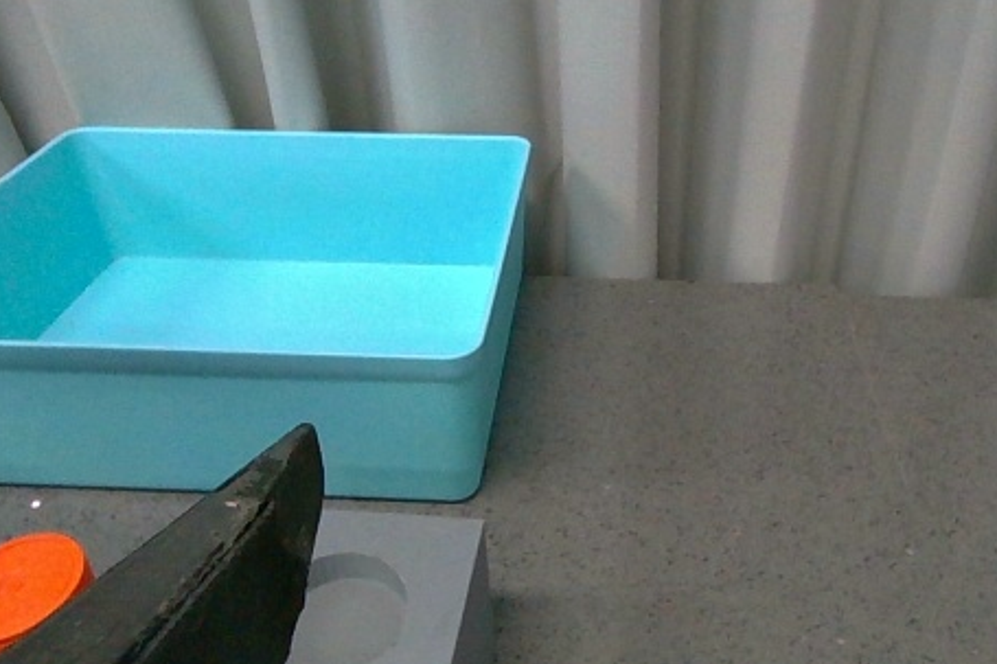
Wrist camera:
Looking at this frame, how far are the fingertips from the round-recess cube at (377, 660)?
22.4cm
